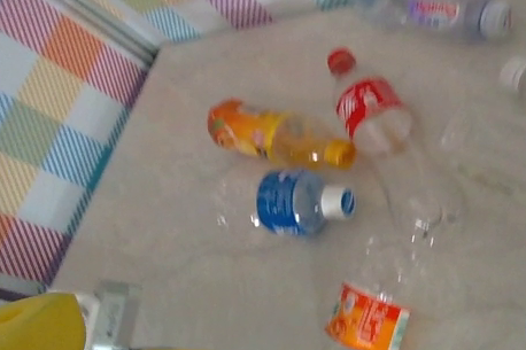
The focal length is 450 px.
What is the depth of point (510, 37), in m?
0.436
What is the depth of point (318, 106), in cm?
54.8
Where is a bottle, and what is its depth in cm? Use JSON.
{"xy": [293, 139], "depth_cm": 48.3}
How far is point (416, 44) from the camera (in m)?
0.502
